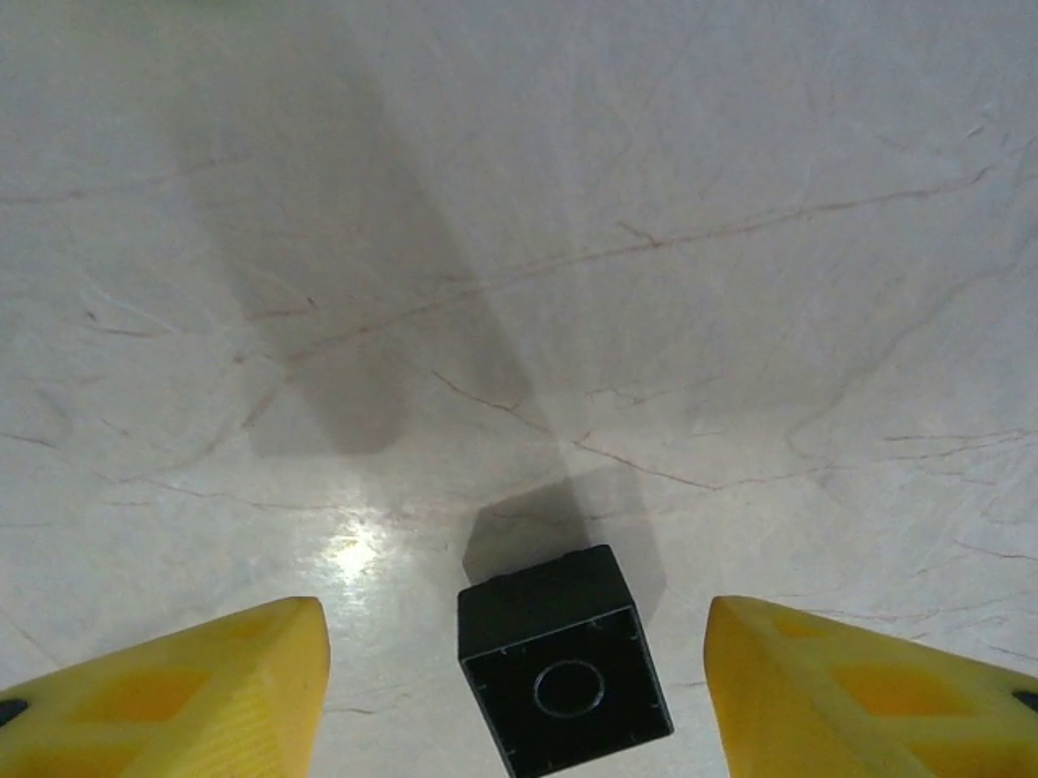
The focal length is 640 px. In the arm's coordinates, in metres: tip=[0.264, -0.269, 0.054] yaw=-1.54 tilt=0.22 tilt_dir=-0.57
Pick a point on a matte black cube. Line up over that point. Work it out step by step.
Matte black cube: pixel (553, 652)
Going straight down, the gripper lands at: (491, 521)
Gap right in the image ≈ 0.009 m
Gap up in the image ≈ -0.014 m
Image right, in the arm's axes = (cos(yaw), sin(yaw)) = (cos(-1.54), sin(-1.54)) = (0.031, -1.000)
Image up, in the arm's axes = (-sin(yaw), cos(yaw)) = (1.000, 0.031)
Move = gap right · image right + gap up · image up = 0.009 · (0.031, -1.000) + (-0.014) · (1.000, 0.031) = (-0.014, -0.009) m
Target = tip + move = (0.264, -0.269) + (-0.014, -0.009) = (0.250, -0.278) m
Length of the move = √((-0.014)² + (-0.009)²) = 0.017 m
Already lined up (within 0.02 m)? 0.017 < 0.02, so yes
